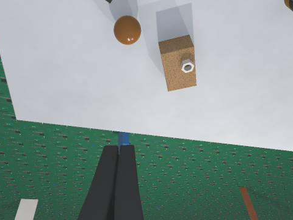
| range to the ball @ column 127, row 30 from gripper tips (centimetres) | 25.1 |
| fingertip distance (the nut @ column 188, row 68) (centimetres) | 29.2 |
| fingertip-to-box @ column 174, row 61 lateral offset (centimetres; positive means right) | 7.1 |
